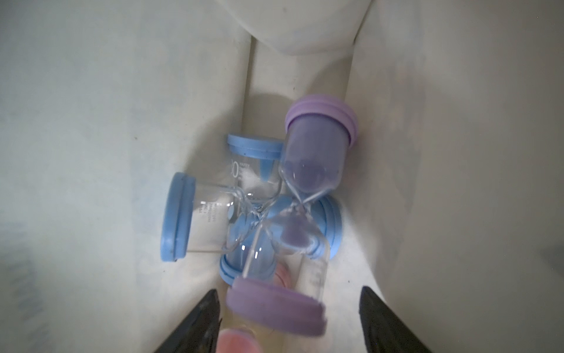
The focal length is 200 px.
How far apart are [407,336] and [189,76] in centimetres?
14.6

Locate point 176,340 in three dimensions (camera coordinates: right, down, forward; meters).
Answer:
(-0.035, 0.049, 0.065)

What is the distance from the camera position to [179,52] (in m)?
0.107

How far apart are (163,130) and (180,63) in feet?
0.117

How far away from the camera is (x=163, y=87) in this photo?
108 millimetres

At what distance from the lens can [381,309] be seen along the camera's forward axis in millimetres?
76

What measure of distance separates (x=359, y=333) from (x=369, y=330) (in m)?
0.041

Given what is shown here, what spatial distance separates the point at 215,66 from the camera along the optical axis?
0.114 m

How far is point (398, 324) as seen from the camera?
69 millimetres

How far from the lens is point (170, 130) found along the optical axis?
0.365 feet

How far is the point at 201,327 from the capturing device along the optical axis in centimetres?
7.4

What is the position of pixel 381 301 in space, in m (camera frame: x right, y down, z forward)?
(0.040, 0.045, 0.080)

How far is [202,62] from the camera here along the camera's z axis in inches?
4.39

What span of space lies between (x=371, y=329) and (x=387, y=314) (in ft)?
0.042
